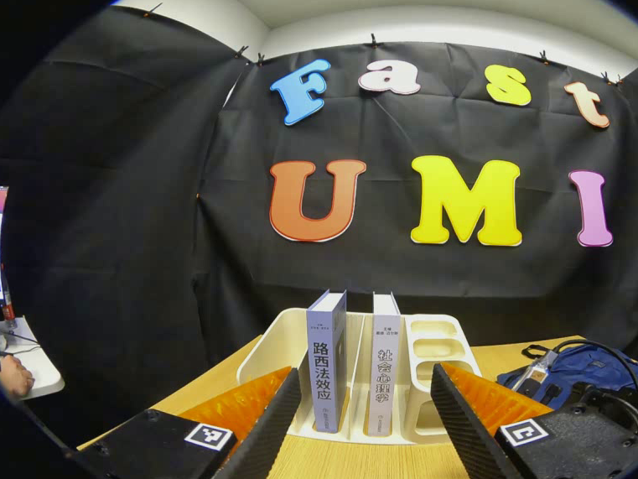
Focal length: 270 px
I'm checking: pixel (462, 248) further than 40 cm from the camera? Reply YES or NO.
YES.
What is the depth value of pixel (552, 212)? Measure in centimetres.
About 60.0 cm.
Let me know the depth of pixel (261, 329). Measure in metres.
About 0.811 m.
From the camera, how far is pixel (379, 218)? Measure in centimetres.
About 74.7 cm.
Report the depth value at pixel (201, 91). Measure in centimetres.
About 80.9 cm.
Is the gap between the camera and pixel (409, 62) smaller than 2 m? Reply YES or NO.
YES.
